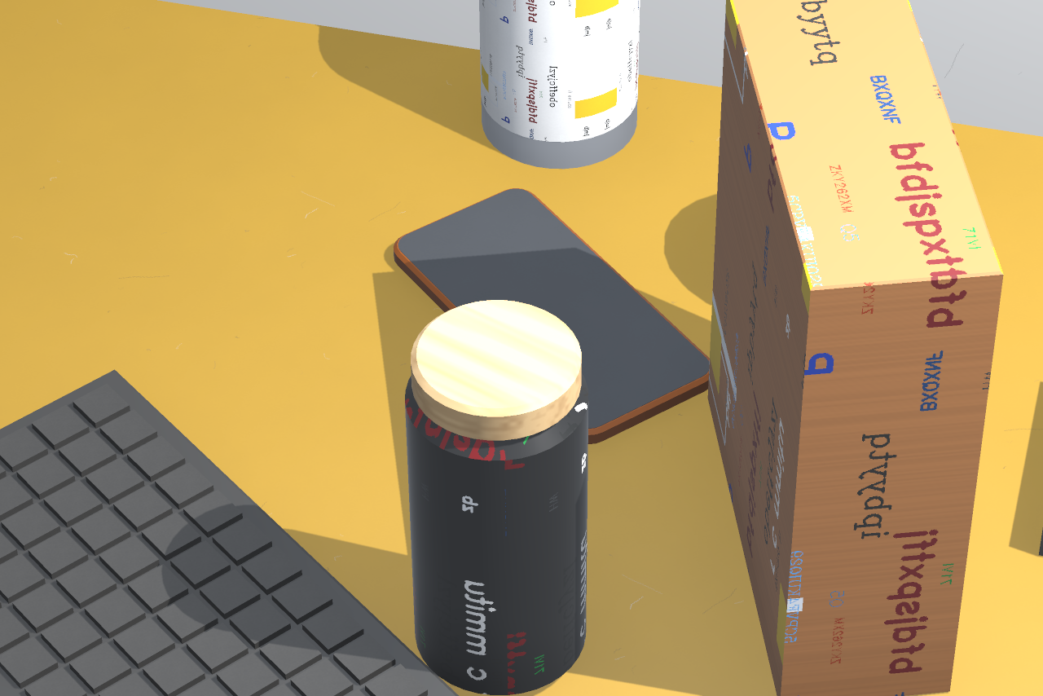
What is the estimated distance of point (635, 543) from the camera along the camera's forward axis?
1.21 m

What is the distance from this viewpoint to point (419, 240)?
132.8cm

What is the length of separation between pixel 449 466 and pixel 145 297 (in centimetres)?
28.1

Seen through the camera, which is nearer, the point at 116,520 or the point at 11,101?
the point at 116,520

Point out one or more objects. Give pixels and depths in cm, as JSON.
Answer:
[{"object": "jar", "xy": [498, 496], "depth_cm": 107.7}]

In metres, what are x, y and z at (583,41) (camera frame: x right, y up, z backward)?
(0.026, 0.128, -1.329)

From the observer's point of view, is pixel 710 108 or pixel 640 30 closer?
pixel 710 108

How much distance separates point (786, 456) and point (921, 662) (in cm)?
10.7

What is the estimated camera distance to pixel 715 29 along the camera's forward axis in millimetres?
1816

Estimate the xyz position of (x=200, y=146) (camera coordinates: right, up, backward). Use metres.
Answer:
(-0.140, 0.088, -1.387)

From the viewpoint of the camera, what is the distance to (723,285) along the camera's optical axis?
3.928 ft

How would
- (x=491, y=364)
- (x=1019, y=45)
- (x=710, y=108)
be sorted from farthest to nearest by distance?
(x=1019, y=45)
(x=710, y=108)
(x=491, y=364)

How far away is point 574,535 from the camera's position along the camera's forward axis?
111.2 centimetres

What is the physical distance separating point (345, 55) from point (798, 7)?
361 millimetres

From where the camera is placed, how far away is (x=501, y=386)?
3.487 feet

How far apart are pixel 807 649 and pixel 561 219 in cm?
27.8

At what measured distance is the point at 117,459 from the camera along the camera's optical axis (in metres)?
1.22

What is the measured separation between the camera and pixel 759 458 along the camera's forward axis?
1147mm
